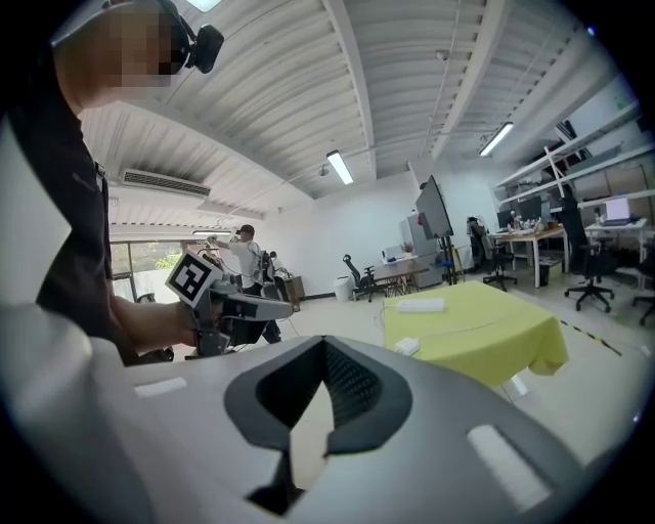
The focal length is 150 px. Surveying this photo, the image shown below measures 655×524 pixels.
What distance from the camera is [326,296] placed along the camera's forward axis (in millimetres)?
4225

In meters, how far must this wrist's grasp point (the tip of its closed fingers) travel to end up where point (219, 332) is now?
0.188

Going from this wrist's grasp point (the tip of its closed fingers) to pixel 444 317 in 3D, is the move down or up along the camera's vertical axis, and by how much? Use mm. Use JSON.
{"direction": "down", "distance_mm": 179}

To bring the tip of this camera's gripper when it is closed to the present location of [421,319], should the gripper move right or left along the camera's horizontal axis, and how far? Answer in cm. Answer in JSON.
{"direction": "right", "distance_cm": 39.8}

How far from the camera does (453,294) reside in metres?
0.676

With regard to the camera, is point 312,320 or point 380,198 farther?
point 380,198

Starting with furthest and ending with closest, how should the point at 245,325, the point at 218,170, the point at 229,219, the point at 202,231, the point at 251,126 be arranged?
the point at 229,219, the point at 202,231, the point at 218,170, the point at 251,126, the point at 245,325

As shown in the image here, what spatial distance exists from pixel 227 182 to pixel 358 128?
2.509m

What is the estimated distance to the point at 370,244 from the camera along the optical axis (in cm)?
373.5

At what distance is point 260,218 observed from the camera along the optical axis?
457.9cm

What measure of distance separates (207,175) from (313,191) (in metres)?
2.583

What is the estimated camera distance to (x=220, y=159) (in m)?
1.827

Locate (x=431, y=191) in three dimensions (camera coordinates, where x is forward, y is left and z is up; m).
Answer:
(1.561, -1.264, 0.819)

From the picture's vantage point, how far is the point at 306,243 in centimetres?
430.2

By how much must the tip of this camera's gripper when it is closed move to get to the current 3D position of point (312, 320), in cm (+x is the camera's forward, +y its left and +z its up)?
(267.7, 25.3, -109.9)

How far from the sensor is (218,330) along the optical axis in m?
0.198

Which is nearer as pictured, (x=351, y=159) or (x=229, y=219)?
(x=351, y=159)

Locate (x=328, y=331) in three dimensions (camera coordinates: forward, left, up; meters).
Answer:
(2.250, -0.024, -1.100)

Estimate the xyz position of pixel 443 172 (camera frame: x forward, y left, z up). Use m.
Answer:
(2.810, -2.743, 2.048)

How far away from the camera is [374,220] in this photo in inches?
144.17

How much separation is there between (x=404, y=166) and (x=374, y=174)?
38.70 inches

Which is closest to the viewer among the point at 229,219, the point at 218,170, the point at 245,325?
the point at 245,325

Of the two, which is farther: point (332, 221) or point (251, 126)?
point (332, 221)

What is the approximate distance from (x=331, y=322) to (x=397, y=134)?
3565 millimetres

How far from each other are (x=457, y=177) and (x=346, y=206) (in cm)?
287.4

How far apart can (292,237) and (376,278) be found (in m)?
3.319

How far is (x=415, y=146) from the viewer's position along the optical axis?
100.57 inches
